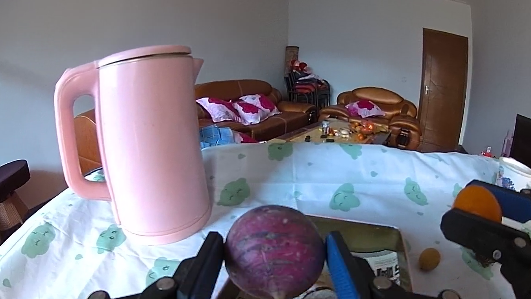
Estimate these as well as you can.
To drag the round purple beet away from the small yellow fruit seen at (x=430, y=257), should I pull it rightward in the picture? no
Would it be a mistake to describe the small yellow fruit seen at (x=430, y=257) as being to the right of the round purple beet in this photo? no
Suppose a depth-based mist overlay is applied to the picture. Which of the round purple beet or the small yellow fruit seen at (x=430, y=257) would be hidden more by the mist? the small yellow fruit
